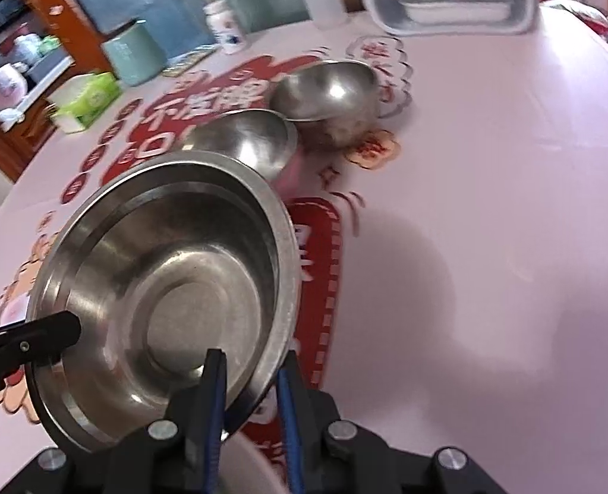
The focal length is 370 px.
Query: Can you see whether the spot at pixel (128, 8) or the spot at pixel (480, 225) is farther from the camera?
Result: the spot at pixel (128, 8)
Query: I'm trying to tell which is farther from the camera, the spot at pixel (29, 384) or the spot at pixel (286, 189).
Result: the spot at pixel (286, 189)
Query: what depth is the spot at pixel (514, 387) at
Result: 18.1 cm
Query: Estimate the camera's range to the spot at pixel (369, 329).
Result: 23.2 cm
Query: Judge whether the spot at pixel (534, 222) lies more than 50 cm away from the camera.
Result: no
Query: In three-dimensional space, how far apart are the spot at pixel (286, 189) and the spot at pixel (369, 329)?
Result: 11.6 cm
Query: Distance, the spot at pixel (128, 8) to the spot at pixel (514, 387)?
Result: 91.4 cm
